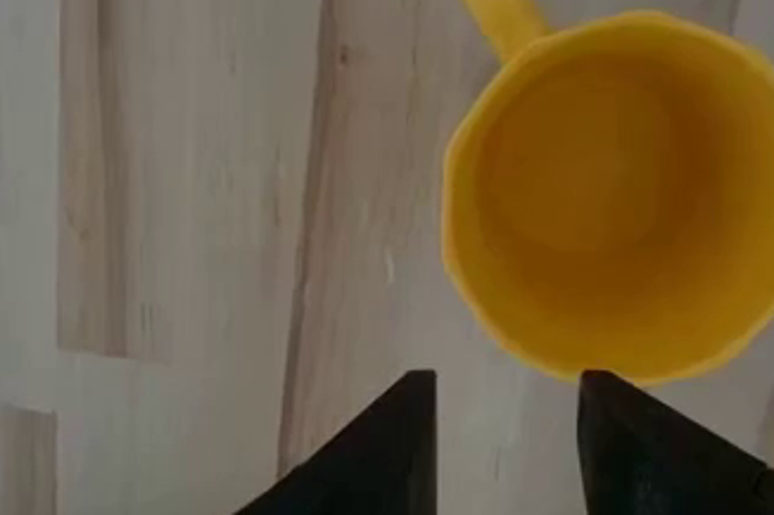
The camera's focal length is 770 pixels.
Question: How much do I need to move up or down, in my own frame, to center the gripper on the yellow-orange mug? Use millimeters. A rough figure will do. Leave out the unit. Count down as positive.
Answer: -3

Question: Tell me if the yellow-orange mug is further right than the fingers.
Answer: yes

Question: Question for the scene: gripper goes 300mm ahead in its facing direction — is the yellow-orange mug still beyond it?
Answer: no

